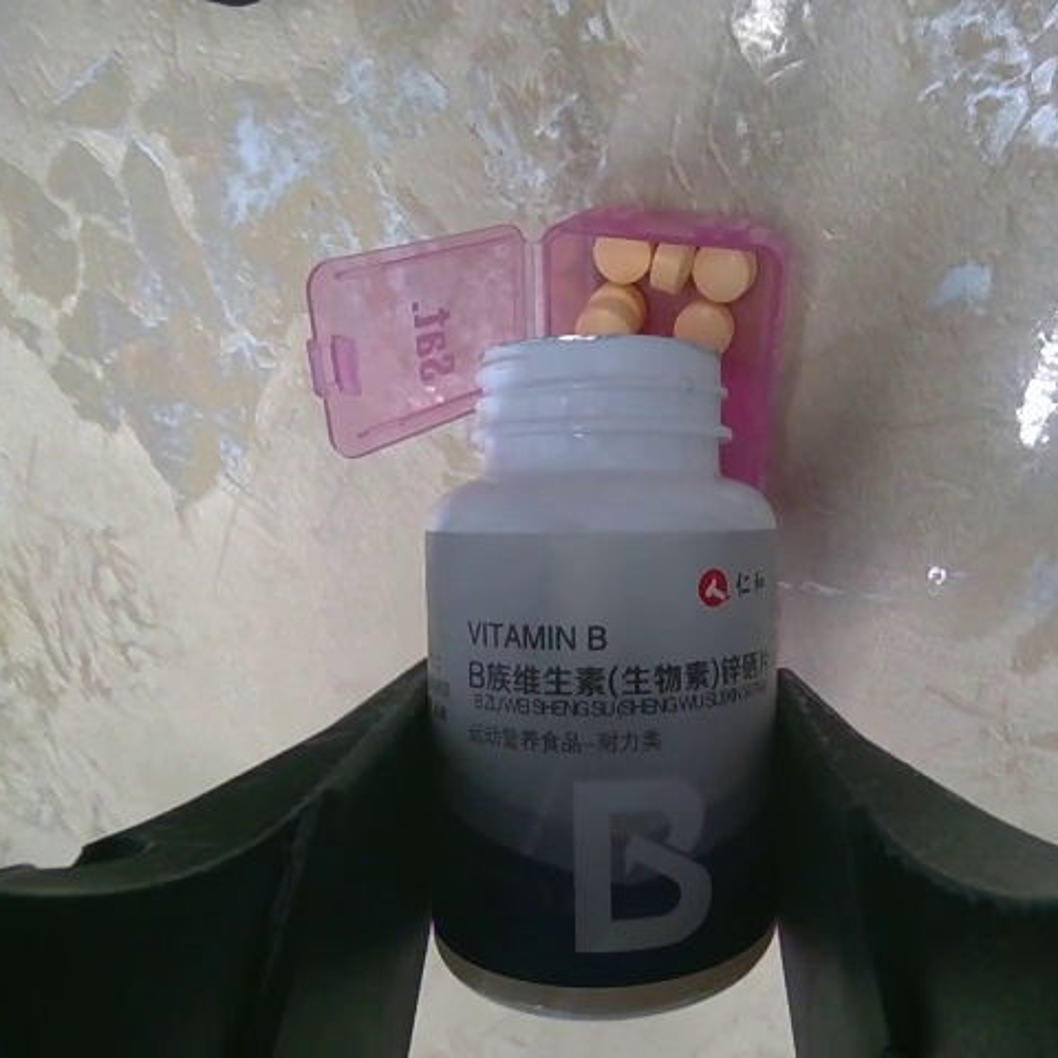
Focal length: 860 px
Q: To bring the bottle to the pill organiser at <406, 318>, is the motion to the right or to the left in the image?
A: left
Q: If the fingers spread to 10 centimeters, is the bottle too wide for them? (yes/no)
A: No.
Q: To reach the bottle in this image, which way should the pill organiser at <406, 318> go vertically?
A: down
